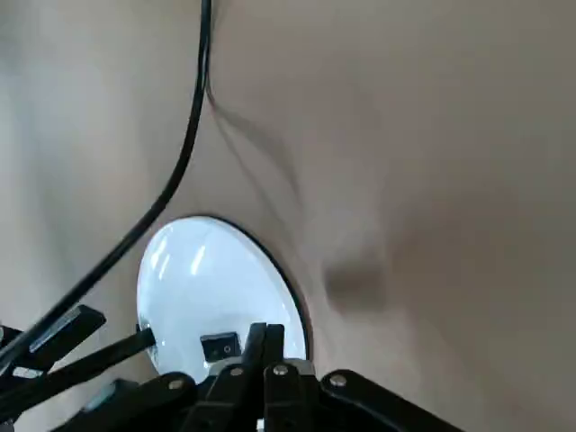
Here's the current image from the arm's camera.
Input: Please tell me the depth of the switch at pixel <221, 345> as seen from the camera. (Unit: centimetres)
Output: 18.6 centimetres.
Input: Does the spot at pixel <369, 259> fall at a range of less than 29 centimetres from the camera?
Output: Yep
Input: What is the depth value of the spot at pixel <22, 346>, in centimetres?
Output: About 18.6 centimetres from the camera.
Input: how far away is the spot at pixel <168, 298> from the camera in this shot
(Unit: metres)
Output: The depth is 0.227 metres.
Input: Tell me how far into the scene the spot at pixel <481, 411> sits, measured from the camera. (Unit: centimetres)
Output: Estimated at 14.4 centimetres.
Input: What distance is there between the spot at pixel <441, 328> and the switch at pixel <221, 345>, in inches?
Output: Around 4.3 inches, point to point.
